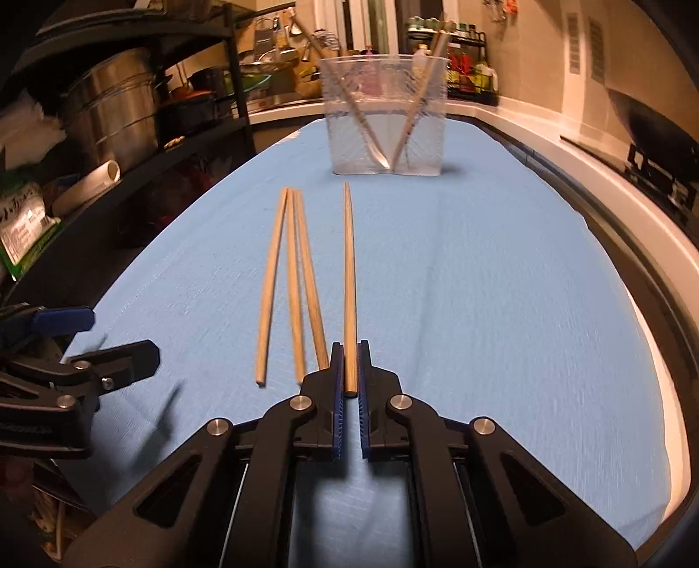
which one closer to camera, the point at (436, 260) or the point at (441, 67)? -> the point at (436, 260)
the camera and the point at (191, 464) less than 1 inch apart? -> nope
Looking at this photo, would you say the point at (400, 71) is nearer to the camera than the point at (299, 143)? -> yep
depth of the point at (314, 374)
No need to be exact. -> 4 inches
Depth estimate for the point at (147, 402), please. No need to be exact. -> 4 inches
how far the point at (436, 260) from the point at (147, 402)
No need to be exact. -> 8 inches
